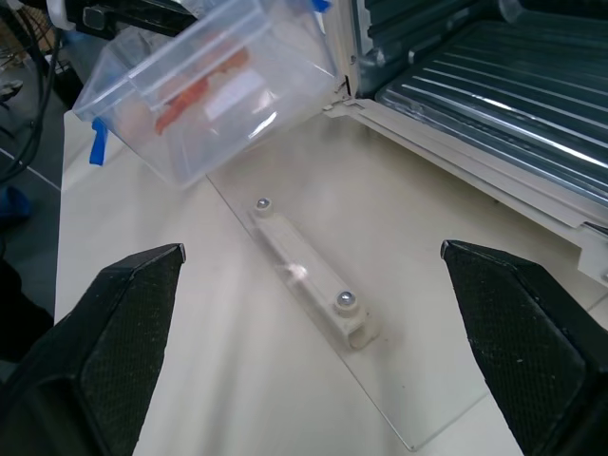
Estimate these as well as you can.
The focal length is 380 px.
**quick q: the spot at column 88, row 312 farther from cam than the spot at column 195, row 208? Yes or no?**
No.

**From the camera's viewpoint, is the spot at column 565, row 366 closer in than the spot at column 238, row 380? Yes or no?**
Yes.

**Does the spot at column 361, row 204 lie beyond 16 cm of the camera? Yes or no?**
Yes.

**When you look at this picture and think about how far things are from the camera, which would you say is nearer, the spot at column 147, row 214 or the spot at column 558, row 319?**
spot at column 558, row 319

